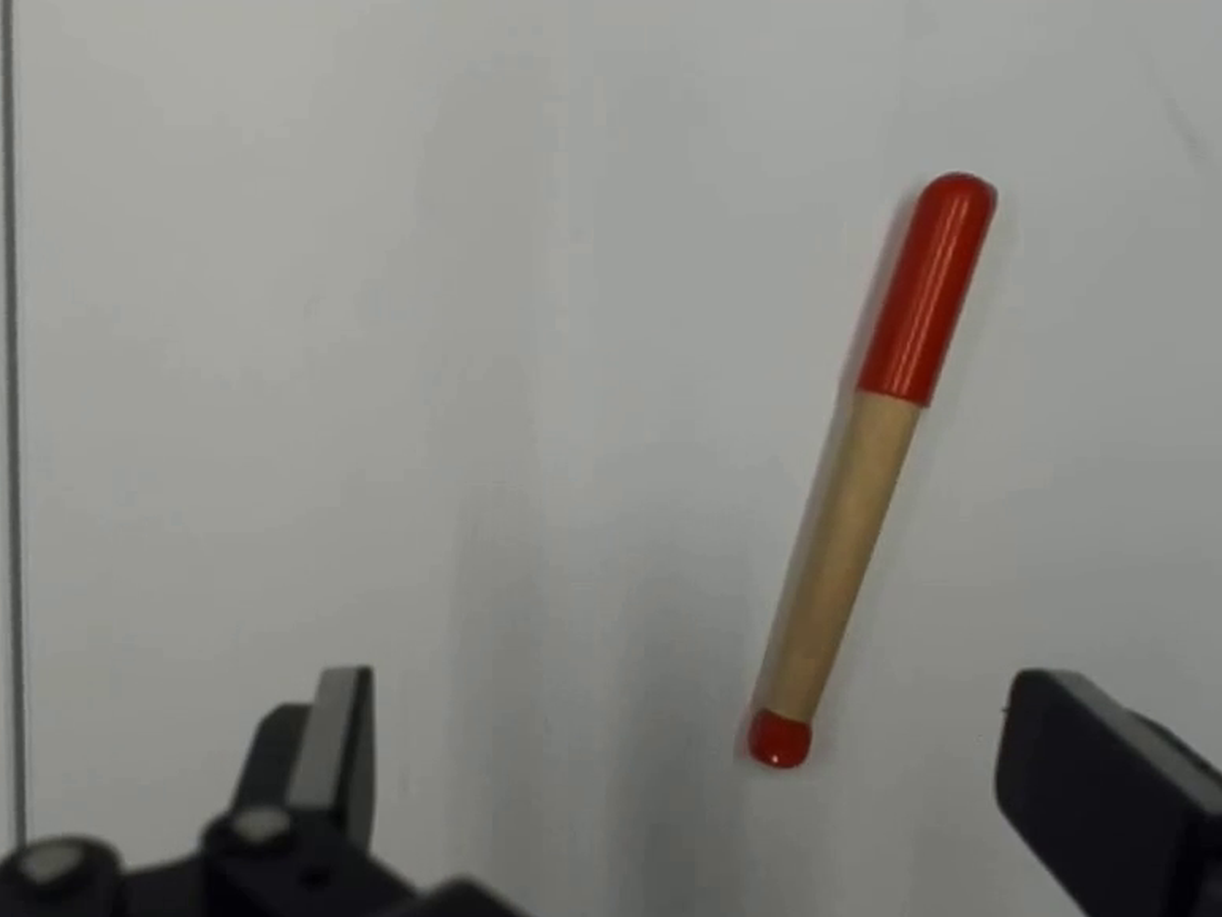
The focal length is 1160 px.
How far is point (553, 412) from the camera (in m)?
0.268
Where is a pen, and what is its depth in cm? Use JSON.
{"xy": [857, 490], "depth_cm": 25.3}
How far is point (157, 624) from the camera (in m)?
0.278
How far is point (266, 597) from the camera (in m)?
0.276
